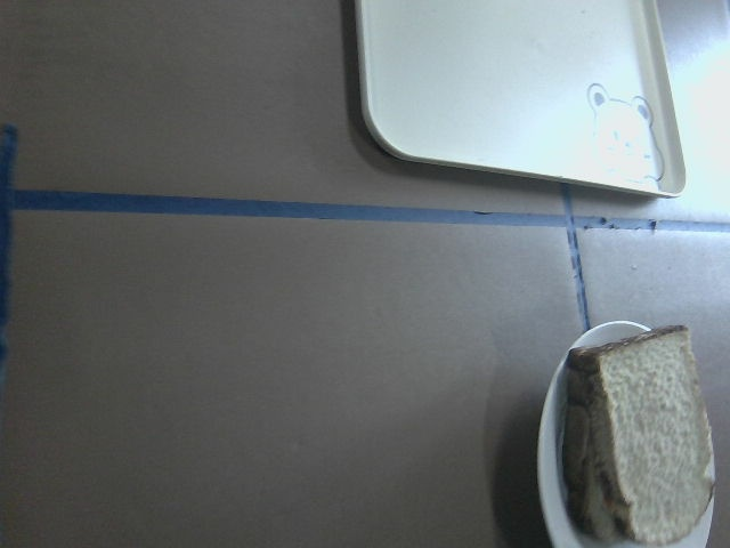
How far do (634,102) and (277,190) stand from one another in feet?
1.34

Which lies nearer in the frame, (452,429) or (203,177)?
(203,177)

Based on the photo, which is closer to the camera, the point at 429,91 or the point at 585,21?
the point at 429,91

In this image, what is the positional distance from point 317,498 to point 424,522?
0.08 m

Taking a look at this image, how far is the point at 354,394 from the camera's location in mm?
320

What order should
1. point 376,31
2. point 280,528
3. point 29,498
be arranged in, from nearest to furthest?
1. point 29,498
2. point 280,528
3. point 376,31

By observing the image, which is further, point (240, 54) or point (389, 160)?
point (389, 160)

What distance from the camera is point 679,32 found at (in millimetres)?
618

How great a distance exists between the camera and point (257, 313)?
0.981 ft

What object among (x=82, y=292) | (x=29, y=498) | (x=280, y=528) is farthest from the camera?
(x=280, y=528)

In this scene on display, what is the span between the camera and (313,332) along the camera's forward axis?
1.029 ft

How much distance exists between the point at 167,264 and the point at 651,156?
0.48m

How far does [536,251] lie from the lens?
1.393ft

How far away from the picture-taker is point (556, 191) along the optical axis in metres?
0.45

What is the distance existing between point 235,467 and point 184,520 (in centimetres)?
3.4

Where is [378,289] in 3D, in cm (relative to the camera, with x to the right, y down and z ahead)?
(0.8, 0.8, 34.2)

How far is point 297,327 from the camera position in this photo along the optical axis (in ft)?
1.01

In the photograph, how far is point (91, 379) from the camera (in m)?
0.25

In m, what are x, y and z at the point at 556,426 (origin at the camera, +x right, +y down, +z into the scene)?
(0.128, 0.100, 0.357)

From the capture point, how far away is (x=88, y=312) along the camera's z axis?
0.842ft

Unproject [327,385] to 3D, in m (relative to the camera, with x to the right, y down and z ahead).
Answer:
(-0.022, 0.064, 0.312)

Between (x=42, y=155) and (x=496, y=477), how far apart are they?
1.089 ft

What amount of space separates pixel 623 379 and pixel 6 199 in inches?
14.62
